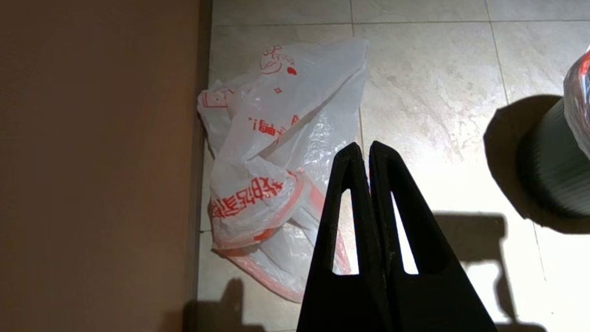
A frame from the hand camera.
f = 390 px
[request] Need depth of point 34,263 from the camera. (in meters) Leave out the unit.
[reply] 0.309
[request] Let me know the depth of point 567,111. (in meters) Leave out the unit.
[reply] 0.511
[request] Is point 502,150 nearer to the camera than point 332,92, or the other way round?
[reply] point 332,92
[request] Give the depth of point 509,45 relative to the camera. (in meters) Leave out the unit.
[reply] 0.914
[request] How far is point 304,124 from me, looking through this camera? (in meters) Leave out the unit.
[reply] 0.723
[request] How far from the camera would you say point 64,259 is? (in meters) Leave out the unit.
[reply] 0.347
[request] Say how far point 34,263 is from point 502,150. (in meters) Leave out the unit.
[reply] 0.816
